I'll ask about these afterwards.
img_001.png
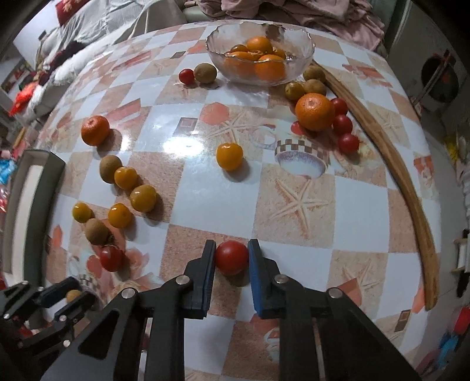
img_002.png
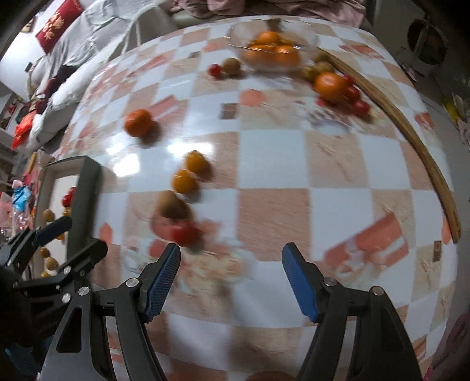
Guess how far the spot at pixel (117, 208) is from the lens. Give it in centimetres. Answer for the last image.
approximately 18.9 centimetres
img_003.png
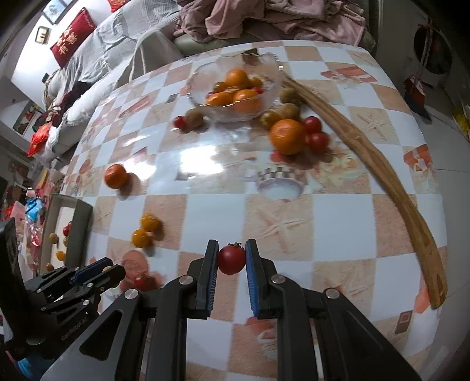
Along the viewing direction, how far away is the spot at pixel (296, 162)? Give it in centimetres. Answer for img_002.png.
approximately 15.7 centimetres
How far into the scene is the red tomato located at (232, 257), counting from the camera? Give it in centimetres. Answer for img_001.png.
approximately 10.3 centimetres
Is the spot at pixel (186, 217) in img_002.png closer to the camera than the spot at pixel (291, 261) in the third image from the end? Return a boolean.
false
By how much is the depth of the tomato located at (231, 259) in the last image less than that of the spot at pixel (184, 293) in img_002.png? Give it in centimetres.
4.7 centimetres
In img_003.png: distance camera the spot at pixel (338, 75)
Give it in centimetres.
approximately 19.6 centimetres
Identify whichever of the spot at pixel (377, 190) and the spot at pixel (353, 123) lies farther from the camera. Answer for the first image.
the spot at pixel (353, 123)
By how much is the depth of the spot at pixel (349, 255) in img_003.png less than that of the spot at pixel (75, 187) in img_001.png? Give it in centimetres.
3.1 centimetres
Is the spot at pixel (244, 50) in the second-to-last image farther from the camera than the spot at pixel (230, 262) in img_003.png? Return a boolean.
true
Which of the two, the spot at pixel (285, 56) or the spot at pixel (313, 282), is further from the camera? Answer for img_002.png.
the spot at pixel (285, 56)
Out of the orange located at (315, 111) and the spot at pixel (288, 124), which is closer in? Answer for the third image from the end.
the orange located at (315, 111)
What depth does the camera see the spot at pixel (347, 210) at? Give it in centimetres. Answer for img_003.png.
approximately 14.3 centimetres
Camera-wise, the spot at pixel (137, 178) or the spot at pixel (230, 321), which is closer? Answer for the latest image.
the spot at pixel (230, 321)
